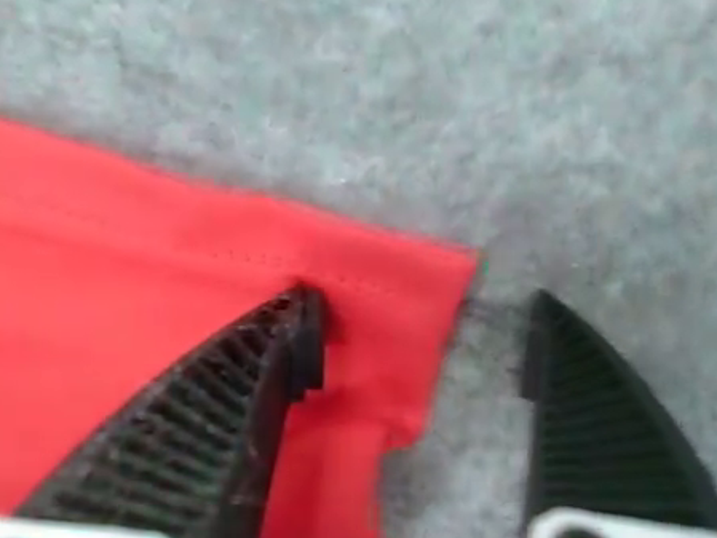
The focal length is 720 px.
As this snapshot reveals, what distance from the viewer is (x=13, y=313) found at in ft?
0.394

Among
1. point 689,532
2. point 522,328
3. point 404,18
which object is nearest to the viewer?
point 689,532

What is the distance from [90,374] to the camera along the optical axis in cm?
12.4

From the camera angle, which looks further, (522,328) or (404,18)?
(522,328)

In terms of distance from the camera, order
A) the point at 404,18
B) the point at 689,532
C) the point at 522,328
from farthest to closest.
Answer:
the point at 522,328 → the point at 404,18 → the point at 689,532

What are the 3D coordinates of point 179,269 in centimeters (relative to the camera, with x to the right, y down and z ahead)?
(-2.9, 0.0, 11.9)

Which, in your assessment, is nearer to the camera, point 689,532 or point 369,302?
point 689,532

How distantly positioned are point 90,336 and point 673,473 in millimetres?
89

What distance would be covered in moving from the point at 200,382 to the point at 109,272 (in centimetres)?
2.7

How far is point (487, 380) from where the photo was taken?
0.127m

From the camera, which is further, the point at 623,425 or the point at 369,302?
the point at 369,302

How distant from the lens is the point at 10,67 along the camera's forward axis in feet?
0.351

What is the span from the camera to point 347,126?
0.109m

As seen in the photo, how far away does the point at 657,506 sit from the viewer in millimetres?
83

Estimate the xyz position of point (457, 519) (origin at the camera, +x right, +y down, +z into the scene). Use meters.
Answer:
(0.018, 0.046, 0.139)

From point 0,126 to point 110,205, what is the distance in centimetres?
2.0

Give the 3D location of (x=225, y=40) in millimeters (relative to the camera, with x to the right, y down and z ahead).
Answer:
(-19, -33, 105)

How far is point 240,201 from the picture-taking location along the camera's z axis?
0.114 metres

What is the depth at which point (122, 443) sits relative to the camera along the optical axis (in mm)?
94

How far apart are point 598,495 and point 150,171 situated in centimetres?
7.7

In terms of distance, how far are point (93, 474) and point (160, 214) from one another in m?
0.042

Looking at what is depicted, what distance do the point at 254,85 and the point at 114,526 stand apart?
6.2cm

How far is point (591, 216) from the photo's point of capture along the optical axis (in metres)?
0.114
